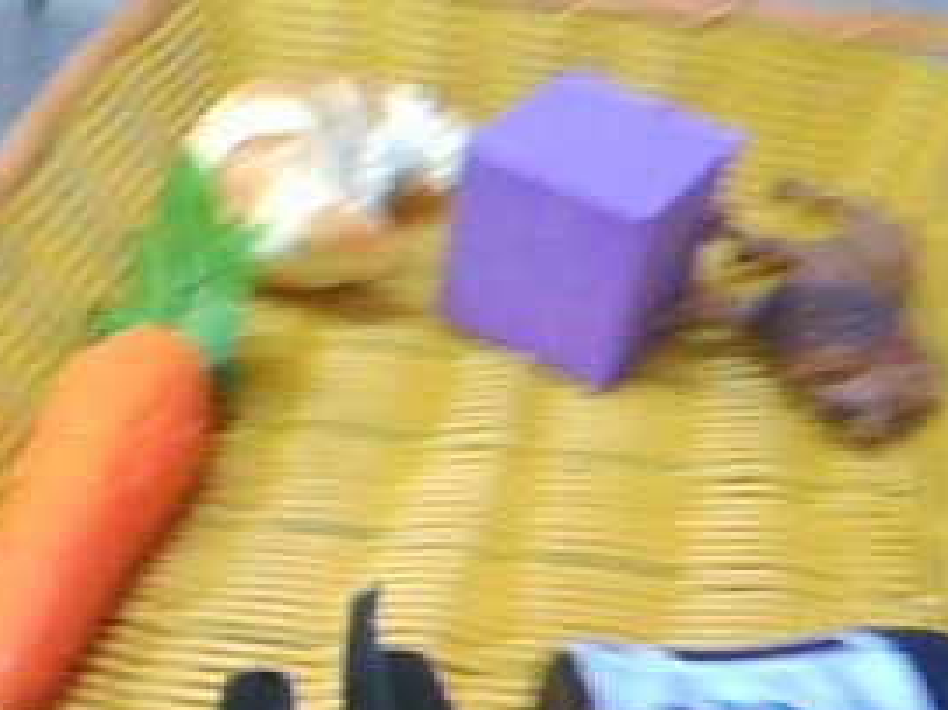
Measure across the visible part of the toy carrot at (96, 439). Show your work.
Real size ≈ 4.0 cm
Edges: (38, 410), (191, 487)
Apparent size = √((191 − 38)² + (487 − 410)²) = 171 px
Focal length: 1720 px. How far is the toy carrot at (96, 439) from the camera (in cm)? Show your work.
Depth = focal length × real size ÷ apparent size = 1720 × 4.0 ÷ 171 = 40.2 cm
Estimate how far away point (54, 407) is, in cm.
40.6
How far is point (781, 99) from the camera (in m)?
0.58
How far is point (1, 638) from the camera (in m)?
0.35
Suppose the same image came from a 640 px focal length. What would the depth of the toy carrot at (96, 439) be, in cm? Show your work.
Depth = focal length × real size ÷ apparent size = 640 × 4.0 ÷ 171 = 15.0 cm
